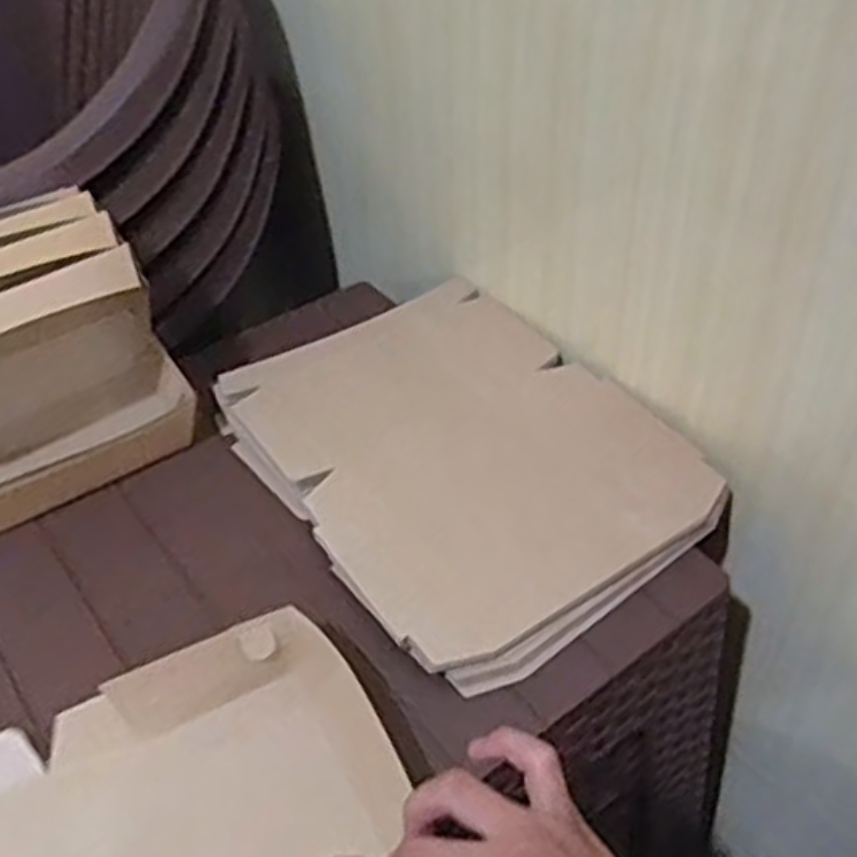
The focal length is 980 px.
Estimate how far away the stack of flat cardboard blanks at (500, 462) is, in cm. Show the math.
Edge pixels: (264, 358), (527, 676)
True size ~ 30.0 cm
Size in pixels = sqrt((527 - 264)**2 + (676 - 358)**2) = 413 px
Depth = focal length * true size / size in pixels = 980 * 30.0 / 413 = 71.2 cm
